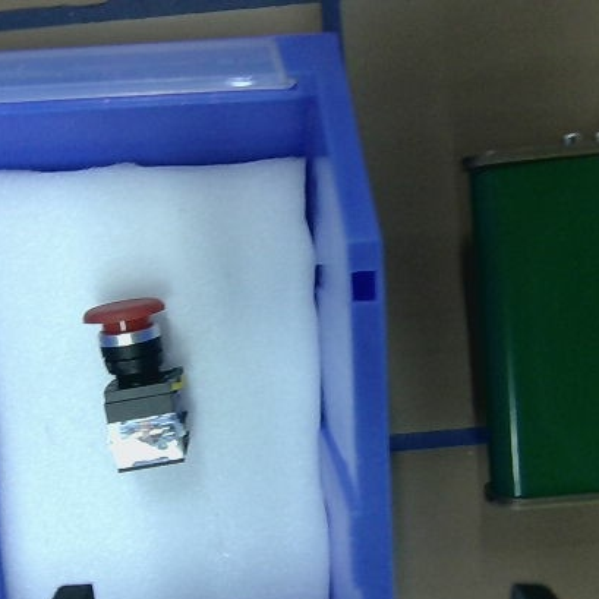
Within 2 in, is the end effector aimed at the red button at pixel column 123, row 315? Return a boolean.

false

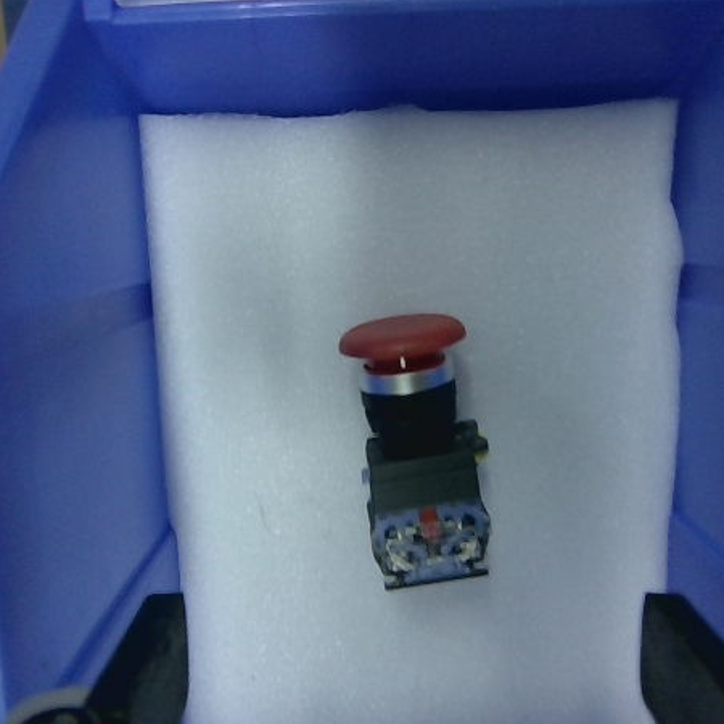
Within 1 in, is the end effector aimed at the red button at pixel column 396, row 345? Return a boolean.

false

